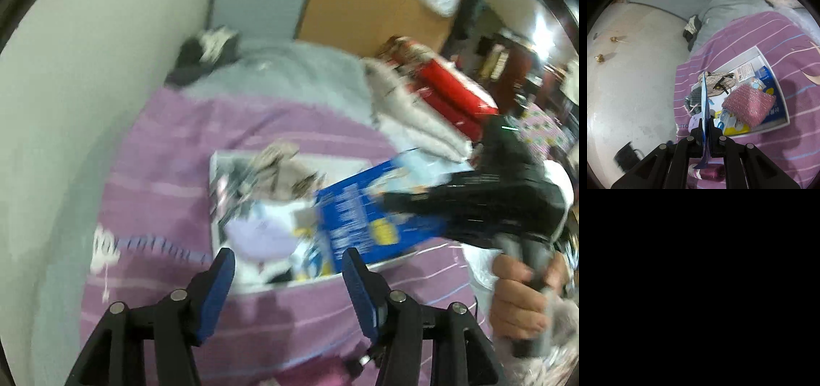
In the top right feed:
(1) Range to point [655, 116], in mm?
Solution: 460 mm
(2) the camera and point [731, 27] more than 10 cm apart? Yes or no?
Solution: Yes
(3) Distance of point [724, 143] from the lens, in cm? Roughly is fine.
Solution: 7 cm
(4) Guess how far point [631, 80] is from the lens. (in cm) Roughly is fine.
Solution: 38 cm
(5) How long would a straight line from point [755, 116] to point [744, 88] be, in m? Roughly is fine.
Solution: 0.07 m
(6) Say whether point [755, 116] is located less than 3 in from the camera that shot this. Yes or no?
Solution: No
